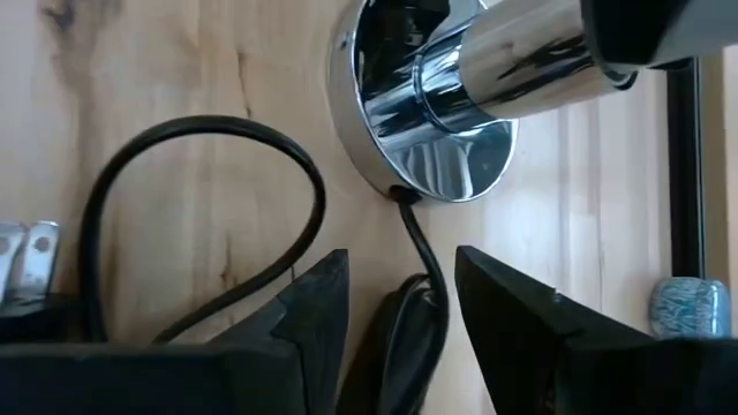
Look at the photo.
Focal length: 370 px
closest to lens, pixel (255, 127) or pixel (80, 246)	Pixel (80, 246)
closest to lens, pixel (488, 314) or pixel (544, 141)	Pixel (488, 314)
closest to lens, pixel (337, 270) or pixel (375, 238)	Pixel (337, 270)
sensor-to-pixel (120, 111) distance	4 inches
